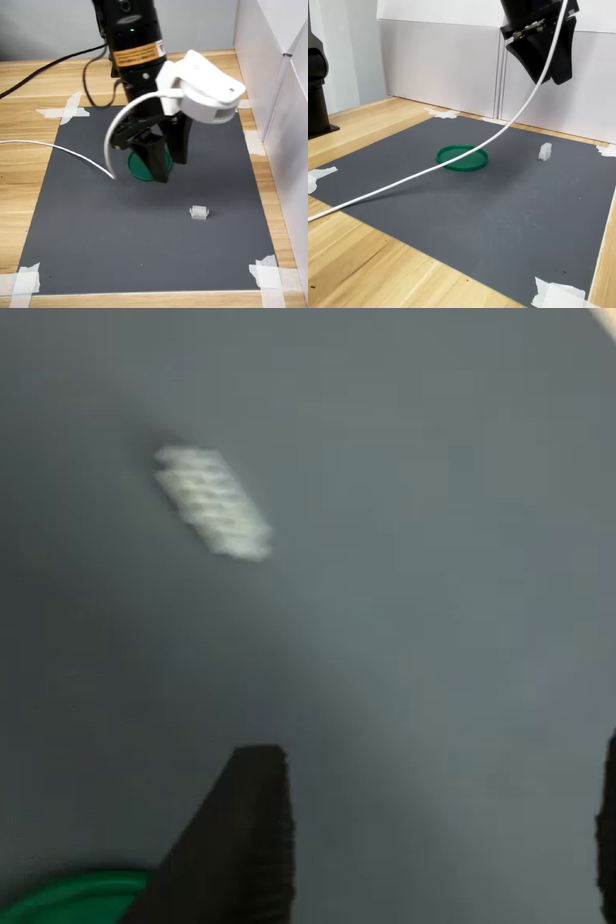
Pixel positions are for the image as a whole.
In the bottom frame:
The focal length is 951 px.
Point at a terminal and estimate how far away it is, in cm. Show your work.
Pixel: (214, 502)
Endpoints: (170, 444), (255, 562)
Size in the image = √((255 - 170)² + (562 - 444)²) = 145 px
Real size ≈ 3.6 cm
Depth = focal length × real size / size in the image = 951 × 3.6 / 145 = 23.6 cm
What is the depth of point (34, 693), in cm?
23.8
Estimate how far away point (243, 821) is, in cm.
10.6
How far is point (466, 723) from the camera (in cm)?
26.4
